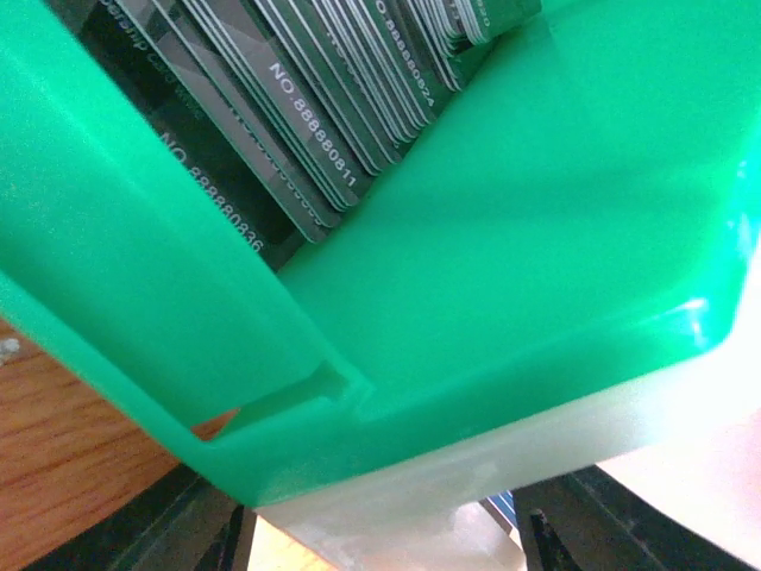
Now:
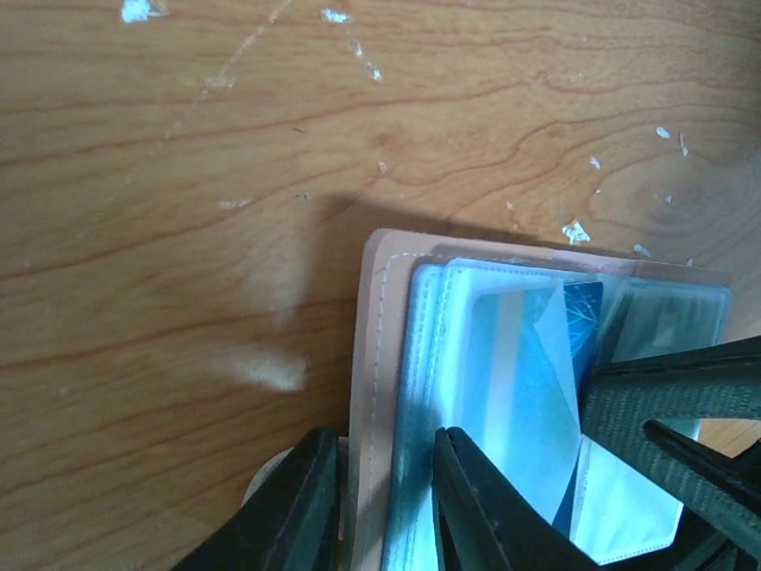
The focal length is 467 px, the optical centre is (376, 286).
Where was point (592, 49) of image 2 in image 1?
out of view
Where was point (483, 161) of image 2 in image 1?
out of view
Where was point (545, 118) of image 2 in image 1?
out of view
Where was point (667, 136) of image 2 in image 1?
out of view
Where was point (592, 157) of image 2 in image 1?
out of view
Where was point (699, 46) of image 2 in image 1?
out of view
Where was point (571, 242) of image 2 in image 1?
out of view
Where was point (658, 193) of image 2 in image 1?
out of view
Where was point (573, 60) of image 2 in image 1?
out of view
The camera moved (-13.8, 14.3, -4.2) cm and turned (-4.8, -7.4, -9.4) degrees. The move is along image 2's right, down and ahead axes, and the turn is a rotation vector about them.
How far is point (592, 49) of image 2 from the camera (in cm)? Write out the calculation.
Match in image 1: out of view, so can't triangulate
Estimated depth ≈ 11.6 cm
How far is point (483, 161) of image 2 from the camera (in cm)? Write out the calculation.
Match in image 1: out of view, so can't triangulate
Estimated depth ≈ 10.5 cm
